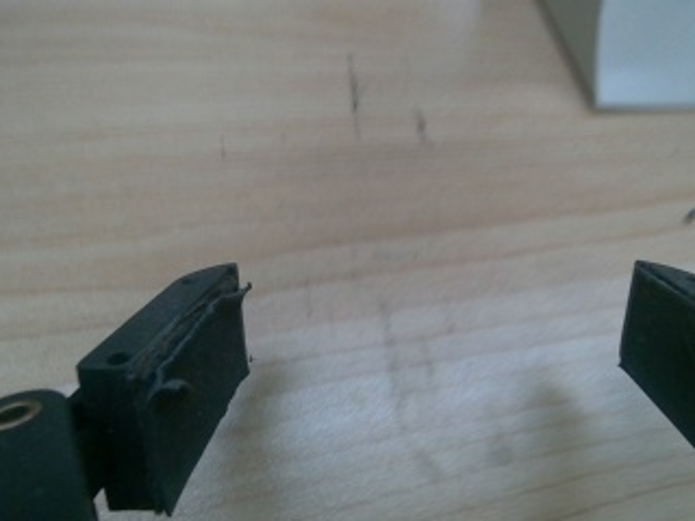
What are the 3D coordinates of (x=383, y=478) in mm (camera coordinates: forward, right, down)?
(102, 8, 48)

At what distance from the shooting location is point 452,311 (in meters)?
0.122

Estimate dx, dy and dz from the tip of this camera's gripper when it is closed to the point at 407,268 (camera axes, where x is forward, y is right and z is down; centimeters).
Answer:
(1.6, -0.2, -0.5)

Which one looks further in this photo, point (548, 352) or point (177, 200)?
point (177, 200)

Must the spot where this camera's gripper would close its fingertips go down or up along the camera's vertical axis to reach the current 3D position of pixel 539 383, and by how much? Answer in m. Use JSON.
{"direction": "down", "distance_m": 0.023}

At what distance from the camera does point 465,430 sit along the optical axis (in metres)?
0.107

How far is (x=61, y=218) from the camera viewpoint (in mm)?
136

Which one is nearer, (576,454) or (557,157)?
(576,454)

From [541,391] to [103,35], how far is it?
7.36 inches

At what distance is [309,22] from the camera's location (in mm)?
181

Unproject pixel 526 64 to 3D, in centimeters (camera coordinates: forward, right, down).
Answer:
(17.1, 6.7, -7.4)

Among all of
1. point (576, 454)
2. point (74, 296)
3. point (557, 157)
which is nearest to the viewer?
point (576, 454)

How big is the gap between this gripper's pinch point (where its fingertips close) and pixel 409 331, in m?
0.013

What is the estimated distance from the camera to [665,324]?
7.7cm

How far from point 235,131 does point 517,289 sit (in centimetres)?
9.9

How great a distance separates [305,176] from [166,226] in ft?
0.136

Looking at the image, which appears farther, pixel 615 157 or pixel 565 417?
pixel 615 157

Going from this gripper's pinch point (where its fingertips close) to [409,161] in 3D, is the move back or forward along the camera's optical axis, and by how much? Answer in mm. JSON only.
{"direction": "forward", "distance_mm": 35}

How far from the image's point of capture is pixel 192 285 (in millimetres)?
85

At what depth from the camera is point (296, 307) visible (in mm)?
123

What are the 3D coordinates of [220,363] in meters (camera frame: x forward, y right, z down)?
(0.084, -0.022, 0.018)

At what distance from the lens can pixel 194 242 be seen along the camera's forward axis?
0.433 ft

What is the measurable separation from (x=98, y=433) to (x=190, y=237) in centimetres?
7.5

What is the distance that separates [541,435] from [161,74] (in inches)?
6.36

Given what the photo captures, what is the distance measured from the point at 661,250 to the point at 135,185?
15.5 centimetres

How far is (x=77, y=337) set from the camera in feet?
0.389

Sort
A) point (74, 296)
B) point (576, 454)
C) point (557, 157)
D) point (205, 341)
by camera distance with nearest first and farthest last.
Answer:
point (205, 341) < point (576, 454) < point (74, 296) < point (557, 157)
